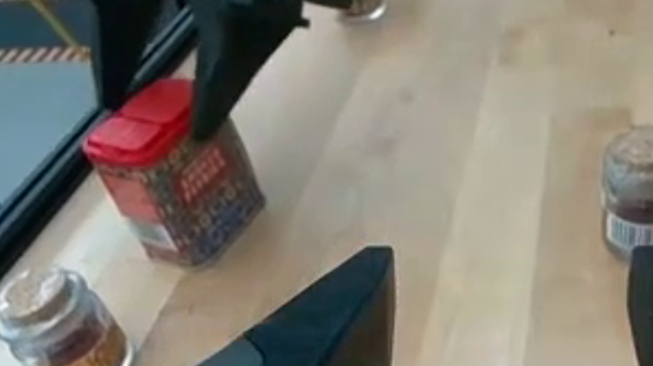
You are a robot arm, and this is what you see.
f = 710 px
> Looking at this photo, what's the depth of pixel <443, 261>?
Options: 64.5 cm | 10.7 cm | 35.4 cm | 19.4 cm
35.4 cm
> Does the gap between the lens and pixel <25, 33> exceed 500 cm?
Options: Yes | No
No
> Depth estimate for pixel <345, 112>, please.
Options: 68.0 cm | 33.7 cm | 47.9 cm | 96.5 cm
47.9 cm
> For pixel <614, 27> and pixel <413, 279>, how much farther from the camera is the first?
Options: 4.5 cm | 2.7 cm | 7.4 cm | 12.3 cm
12.3 cm
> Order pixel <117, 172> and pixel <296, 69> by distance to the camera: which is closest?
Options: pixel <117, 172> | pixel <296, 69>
pixel <117, 172>
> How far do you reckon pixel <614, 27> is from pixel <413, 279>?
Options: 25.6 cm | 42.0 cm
25.6 cm
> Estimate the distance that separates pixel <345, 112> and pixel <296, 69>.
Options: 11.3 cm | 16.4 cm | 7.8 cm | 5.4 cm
7.8 cm
